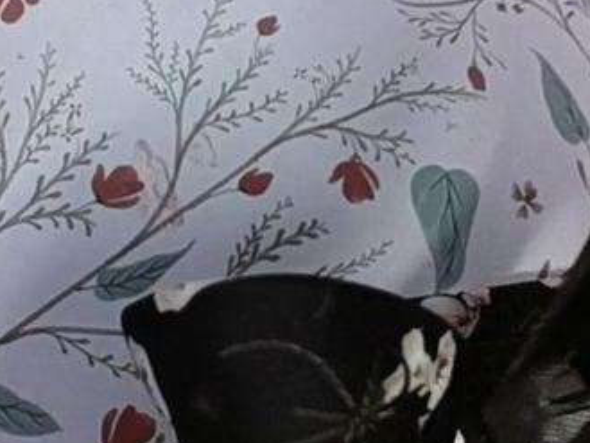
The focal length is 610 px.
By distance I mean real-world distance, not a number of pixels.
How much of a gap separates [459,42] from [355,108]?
0.144ft

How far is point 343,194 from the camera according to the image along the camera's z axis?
0.144 m

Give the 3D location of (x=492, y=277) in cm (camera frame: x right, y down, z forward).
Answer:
(4.9, 1.4, 14.8)

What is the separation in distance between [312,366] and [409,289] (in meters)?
0.076

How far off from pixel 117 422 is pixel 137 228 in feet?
0.136

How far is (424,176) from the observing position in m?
0.151

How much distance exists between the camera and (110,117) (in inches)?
5.34

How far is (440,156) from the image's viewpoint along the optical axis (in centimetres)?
15.5

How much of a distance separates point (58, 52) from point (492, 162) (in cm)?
11.6

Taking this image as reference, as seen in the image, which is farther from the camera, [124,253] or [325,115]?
[325,115]

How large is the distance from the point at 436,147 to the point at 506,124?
0.026 m

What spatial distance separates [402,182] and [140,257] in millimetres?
66

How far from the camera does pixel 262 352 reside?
0.227 ft

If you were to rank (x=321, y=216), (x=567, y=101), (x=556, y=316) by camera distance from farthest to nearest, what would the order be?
(x=567, y=101) > (x=321, y=216) > (x=556, y=316)

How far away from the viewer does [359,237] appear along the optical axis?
0.465 ft

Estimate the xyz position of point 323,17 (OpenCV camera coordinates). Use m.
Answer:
(0.008, -0.055, 0.159)

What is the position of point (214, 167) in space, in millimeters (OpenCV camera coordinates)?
(-18, -12, 138)

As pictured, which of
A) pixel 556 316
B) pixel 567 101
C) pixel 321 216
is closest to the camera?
pixel 556 316

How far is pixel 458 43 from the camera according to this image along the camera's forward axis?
0.554ft

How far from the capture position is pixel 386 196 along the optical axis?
0.147 meters

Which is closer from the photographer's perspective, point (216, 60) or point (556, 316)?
point (556, 316)

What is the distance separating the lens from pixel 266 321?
71mm
